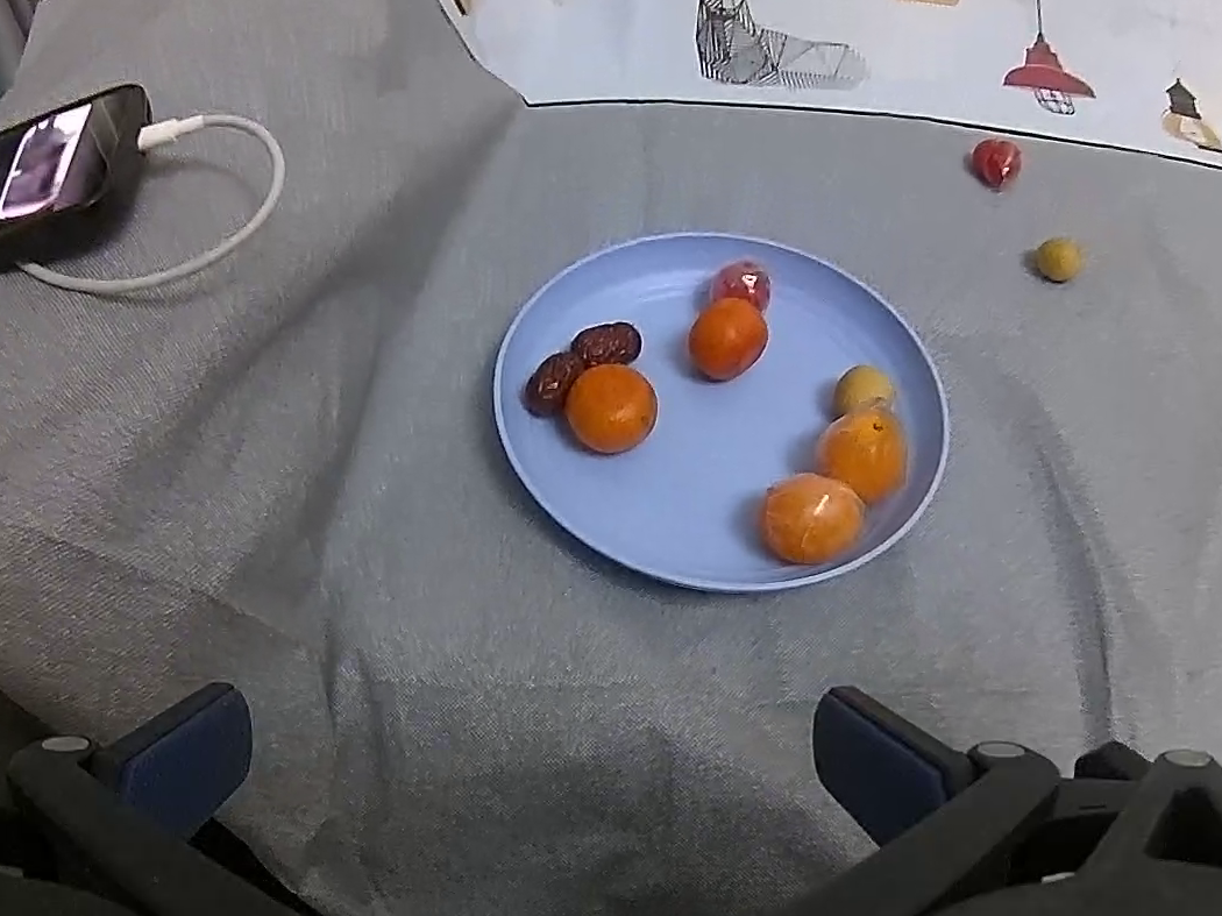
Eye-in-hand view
The answer for where the red fruit at pixel <999, 161> is vertically in the image relative to the blue plate at pixel <668, 508> is up.
The horizontal direction the blue plate at pixel <668, 508> must move in the image to reach the red fruit at pixel <999, 161> is right.
